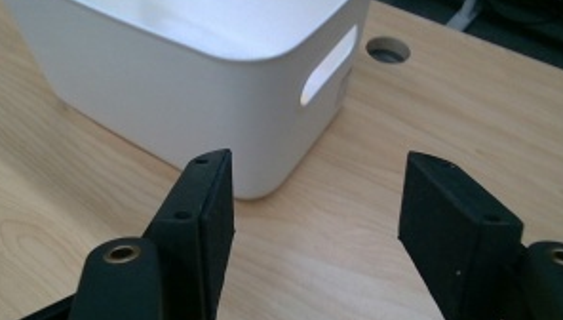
Estimate depth: the white bin @ <196, 63>. Answer in inches.
Approximately 9 in.
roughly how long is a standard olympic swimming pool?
an olympic swimming pool is 50 metres long.
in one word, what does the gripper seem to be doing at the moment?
approaching
Need depth of the spot at <181, 31> from the camera. Answer in inches.
Approximately 18 in.
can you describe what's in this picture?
a white plastic bin with rounded corners and a slot handle sits on a pale wood-grain table. two black gripper fingers reach in from the bottom of the view, held apart with nothing between them. there's also a round hole in the table behind the bin.
distance the white bin @ <196, 63> and the spot at <324, 235>
Answer in inches.
Approximately 6 in.
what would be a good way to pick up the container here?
by the slot handle or rim
